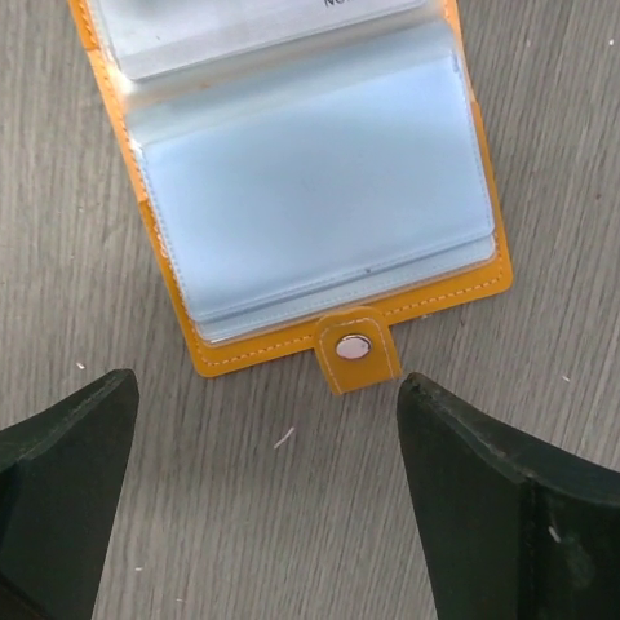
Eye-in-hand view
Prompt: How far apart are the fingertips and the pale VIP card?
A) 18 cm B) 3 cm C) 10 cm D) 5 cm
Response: C

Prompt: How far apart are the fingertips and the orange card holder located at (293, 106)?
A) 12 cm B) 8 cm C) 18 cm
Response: B

